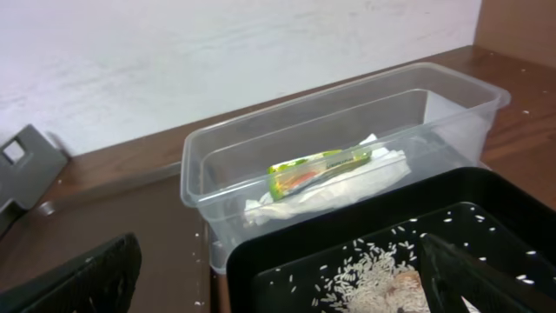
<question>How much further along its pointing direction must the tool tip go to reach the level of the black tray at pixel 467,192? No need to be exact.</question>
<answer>7in.</answer>
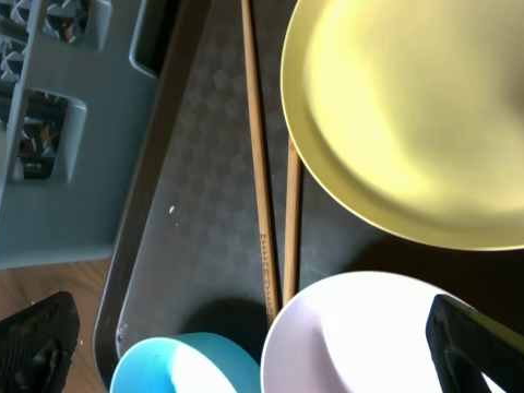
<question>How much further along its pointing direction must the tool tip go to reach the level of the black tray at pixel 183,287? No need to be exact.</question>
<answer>6in.</answer>
